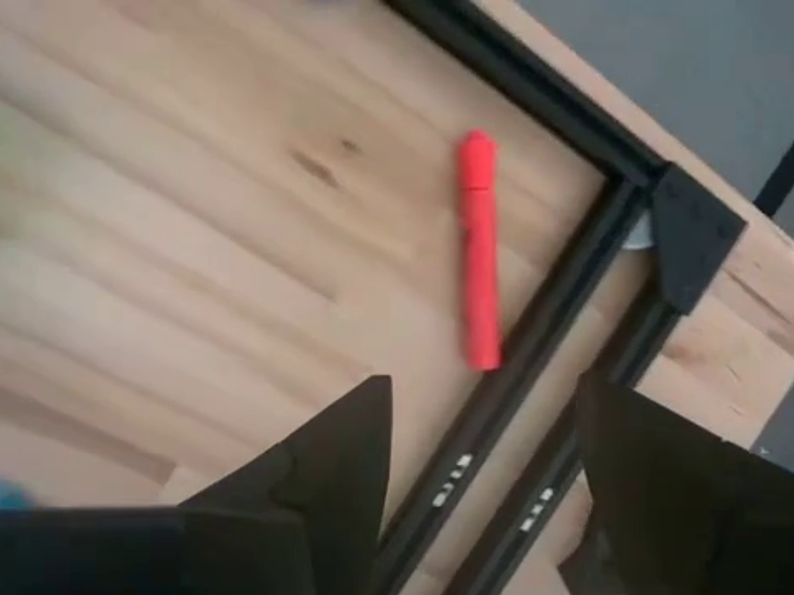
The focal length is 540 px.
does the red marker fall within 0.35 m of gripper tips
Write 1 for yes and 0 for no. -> 1
